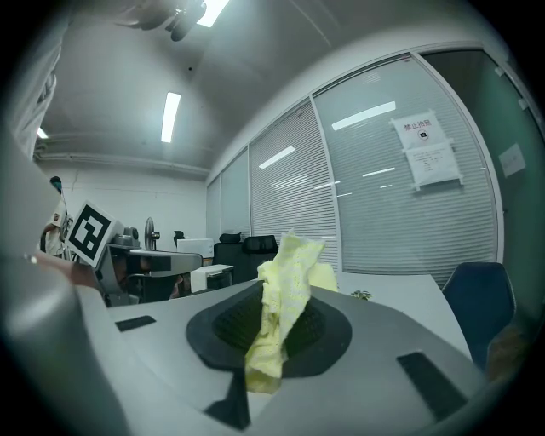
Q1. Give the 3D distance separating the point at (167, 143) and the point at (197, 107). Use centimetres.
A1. approx. 118.2 cm

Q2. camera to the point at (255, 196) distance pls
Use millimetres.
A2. approx. 1630 mm

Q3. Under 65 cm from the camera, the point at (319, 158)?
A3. no

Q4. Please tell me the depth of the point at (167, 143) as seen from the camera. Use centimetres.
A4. approx. 211.9 cm

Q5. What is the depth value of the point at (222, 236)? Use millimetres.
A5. approx. 1788 mm

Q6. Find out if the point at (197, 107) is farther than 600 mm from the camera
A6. yes

